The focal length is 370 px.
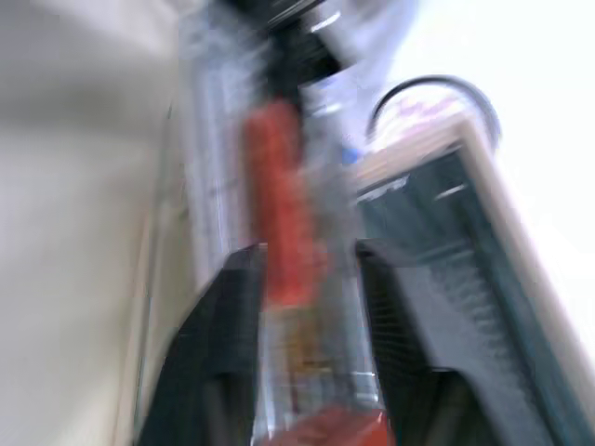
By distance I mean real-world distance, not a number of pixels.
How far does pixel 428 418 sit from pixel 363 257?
0.04 metres

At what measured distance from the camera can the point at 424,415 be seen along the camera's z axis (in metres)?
0.06

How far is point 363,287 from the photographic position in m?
0.09

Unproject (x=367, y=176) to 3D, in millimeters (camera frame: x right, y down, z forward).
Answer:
(68, -43, 333)

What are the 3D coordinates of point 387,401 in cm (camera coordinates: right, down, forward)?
(1.8, 3.5, 7.1)

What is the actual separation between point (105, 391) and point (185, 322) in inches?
5.38

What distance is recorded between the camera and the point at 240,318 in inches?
2.69

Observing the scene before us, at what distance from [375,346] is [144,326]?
0.16 m

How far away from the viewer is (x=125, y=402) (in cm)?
17.7

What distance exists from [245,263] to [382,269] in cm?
3.1

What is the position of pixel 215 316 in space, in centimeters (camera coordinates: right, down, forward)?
(-1.4, 1.8, 6.9)

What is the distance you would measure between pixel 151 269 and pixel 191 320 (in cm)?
16.9

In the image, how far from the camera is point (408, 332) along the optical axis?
6.2cm

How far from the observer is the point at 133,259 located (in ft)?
0.71

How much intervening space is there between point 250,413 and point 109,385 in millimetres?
143

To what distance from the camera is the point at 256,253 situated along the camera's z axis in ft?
0.30

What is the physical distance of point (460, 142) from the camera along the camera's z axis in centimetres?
28.2

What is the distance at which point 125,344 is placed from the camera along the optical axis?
0.19m
